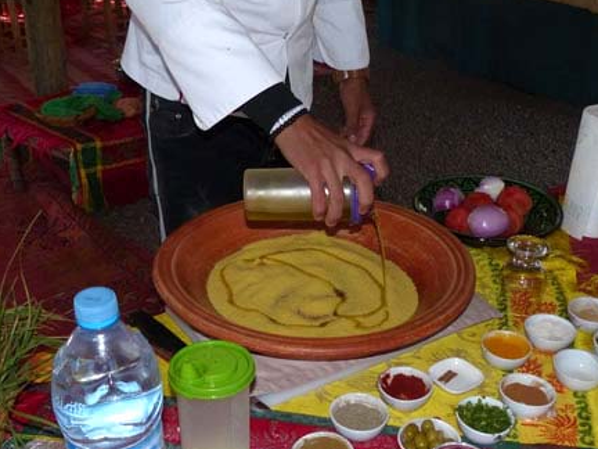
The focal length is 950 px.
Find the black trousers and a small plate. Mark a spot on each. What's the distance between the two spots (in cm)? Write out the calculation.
Black trousers: pixel (198, 160), depth: about 172.2 cm
Small plate: pixel (468, 185), depth: about 175.6 cm
Difference in the image plane: about 49.4 cm
Depth difference = 175.6 - 172.2 = 3.4 cm
Distance = sqrt(difference in the image plane^2 + depth difference^2) = sqrt(49.4^2 + 3.4^2) = 49.5 cm
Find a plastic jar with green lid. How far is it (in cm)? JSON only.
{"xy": [213, 413], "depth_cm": 104.8}
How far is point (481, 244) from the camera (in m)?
1.588
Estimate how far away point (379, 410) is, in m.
1.188
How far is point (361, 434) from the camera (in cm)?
115.6
